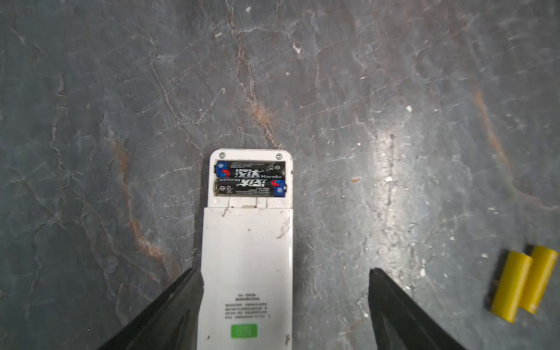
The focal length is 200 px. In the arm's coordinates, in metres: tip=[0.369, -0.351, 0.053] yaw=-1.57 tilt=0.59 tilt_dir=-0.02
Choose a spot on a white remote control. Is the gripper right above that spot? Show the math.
White remote control: pixel (247, 257)
Spot straight below the gripper: (281, 265)
Offset right in the image ≈ -0.020 m
Offset up in the image ≈ 0.005 m
Image right, in the arm's axes = (cos(yaw), sin(yaw)) = (cos(-1.57), sin(-1.57)) = (0.001, -1.000)
Image up, in the arm's axes = (-sin(yaw), cos(yaw)) = (1.000, 0.001)
Move = offset right * image right + offset up * image up = -0.020 * (0.001, -1.000) + 0.005 * (1.000, 0.001) = (0.005, 0.020) m
Target = tip + move = (0.369, -0.351) + (0.005, 0.020) = (0.374, -0.331) m
Distance to move = sqrt(0.005^2 + 0.020^2) = 0.021 m
Lined up (within 0.02 m)? 0.021 >= 0.02, so no
